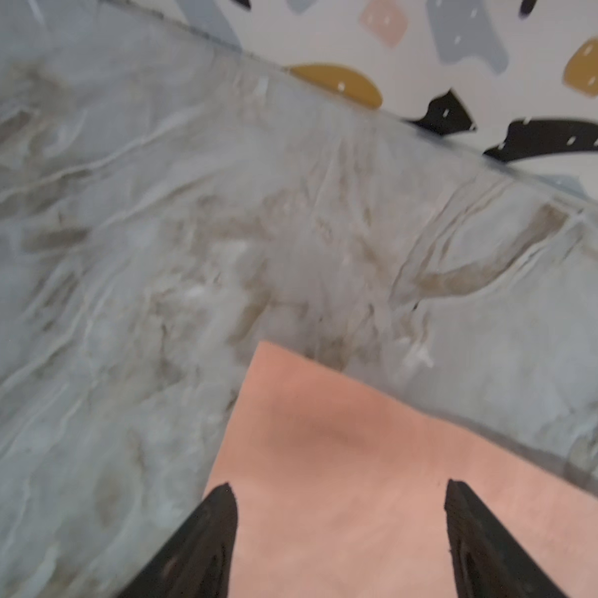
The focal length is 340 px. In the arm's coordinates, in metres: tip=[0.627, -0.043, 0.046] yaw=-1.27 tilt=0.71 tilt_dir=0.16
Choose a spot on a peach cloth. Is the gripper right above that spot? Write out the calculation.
Peach cloth: at (336, 466)
Going straight down, the gripper lands at: (328, 481)
Gap right in the picture ≈ 0.002 m
Gap up in the picture ≈ 0.004 m
Picture right, in the arm's axes = (cos(yaw), sin(yaw)) = (cos(-1.27), sin(-1.27)) = (0.296, -0.955)
Picture up, in the arm's axes = (-sin(yaw), cos(yaw)) = (0.955, 0.296)
Move = gap right * picture right + gap up * picture up = 0.002 * (0.296, -0.955) + 0.004 * (0.955, 0.296) = (0.004, -0.001) m
New position = tip + move = (0.627, -0.043) + (0.004, -0.001) = (0.631, -0.044) m
Length of the move = sqrt(0.004^2 + (-0.001)^2) = 0.004 m
Lined up (within 0.02 m)? 0.004 < 0.02, so yes
